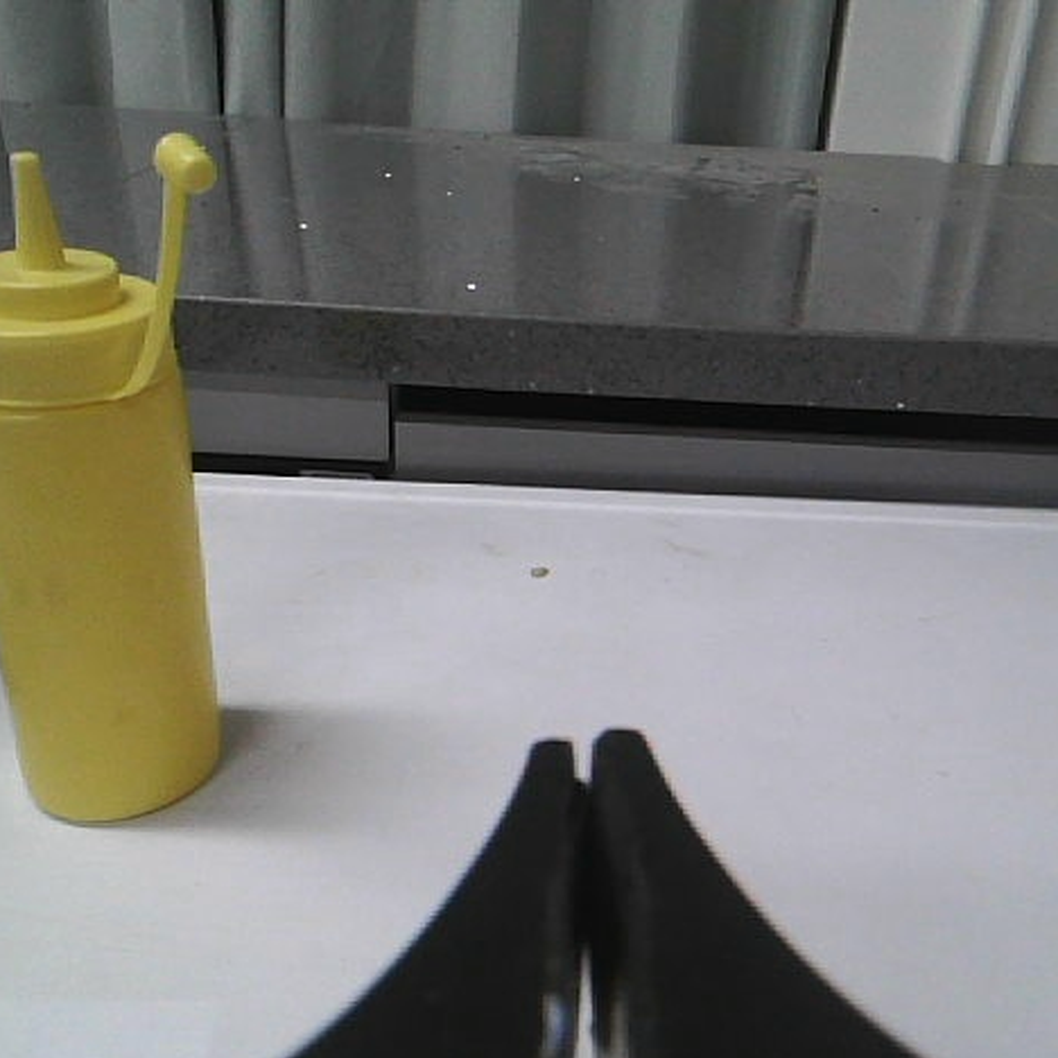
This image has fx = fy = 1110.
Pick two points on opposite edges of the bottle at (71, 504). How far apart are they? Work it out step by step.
Real size ≈ 17.6 cm
Edges: (70, 250), (74, 822)
Size in the image = sqrt((74 - 70)^2 + (822 - 250)^2) = 572 px
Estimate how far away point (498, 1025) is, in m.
0.07
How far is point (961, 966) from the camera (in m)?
0.33
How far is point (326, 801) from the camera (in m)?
0.37
